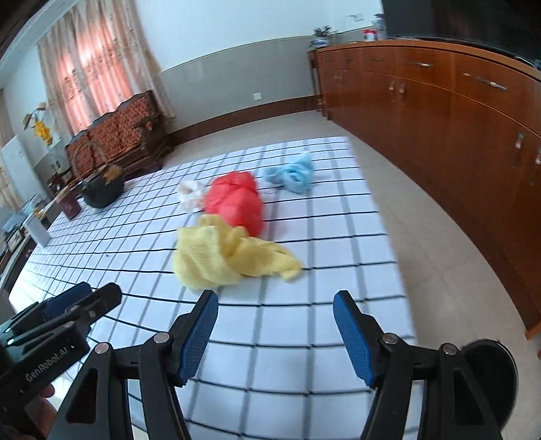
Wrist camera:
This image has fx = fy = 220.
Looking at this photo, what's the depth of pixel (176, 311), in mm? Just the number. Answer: 198
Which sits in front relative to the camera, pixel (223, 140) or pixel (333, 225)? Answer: pixel (333, 225)
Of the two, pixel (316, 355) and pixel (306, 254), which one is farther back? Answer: pixel (306, 254)
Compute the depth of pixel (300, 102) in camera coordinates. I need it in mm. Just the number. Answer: 2386
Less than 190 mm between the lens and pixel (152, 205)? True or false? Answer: false
